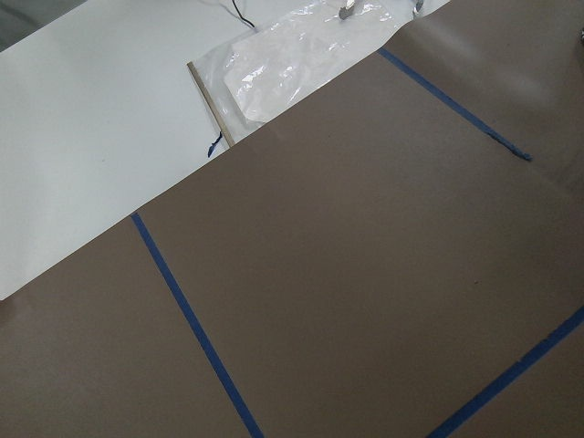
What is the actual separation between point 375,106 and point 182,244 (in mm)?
303

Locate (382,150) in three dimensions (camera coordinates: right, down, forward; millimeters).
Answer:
(111, -88, 521)

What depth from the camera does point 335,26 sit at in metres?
0.783

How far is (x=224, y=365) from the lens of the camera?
44.0 centimetres

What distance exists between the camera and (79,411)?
17.62 inches

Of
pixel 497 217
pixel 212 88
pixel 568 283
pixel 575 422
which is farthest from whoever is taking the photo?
pixel 212 88

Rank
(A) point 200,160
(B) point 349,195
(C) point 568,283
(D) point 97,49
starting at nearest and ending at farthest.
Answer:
(C) point 568,283 < (B) point 349,195 < (A) point 200,160 < (D) point 97,49

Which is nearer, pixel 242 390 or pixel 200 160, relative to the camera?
pixel 242 390

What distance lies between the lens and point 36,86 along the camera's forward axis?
2.857 feet

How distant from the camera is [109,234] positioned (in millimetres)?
542

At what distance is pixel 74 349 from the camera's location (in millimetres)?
481

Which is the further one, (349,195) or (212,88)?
(212,88)

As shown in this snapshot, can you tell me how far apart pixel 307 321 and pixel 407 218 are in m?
0.159

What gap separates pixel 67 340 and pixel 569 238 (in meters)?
0.556

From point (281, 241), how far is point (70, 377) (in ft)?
0.907

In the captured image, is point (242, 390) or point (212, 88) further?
point (212, 88)

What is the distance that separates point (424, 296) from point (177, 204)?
1.042 ft

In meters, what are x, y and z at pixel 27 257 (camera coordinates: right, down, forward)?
(-0.426, 0.058, 0.682)

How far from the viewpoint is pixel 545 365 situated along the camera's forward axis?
1.259 ft

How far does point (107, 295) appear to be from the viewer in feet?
1.653

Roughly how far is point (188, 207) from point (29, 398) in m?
0.275

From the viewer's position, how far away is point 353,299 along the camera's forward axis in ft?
1.460

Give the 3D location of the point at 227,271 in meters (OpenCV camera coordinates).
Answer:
(-0.074, 0.057, 0.488)
